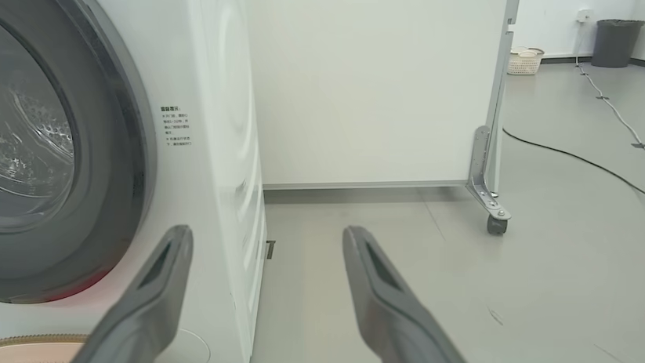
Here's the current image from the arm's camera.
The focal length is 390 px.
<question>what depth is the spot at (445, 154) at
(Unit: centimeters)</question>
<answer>110 cm</answer>
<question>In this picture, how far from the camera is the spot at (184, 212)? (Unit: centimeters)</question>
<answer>44 cm</answer>
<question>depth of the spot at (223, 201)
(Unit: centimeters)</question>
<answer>46 cm</answer>
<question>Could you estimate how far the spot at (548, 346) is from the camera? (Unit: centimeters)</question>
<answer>71 cm</answer>
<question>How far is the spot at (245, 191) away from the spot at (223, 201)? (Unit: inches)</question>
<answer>7 in</answer>
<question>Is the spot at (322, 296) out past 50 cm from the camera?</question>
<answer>Yep</answer>
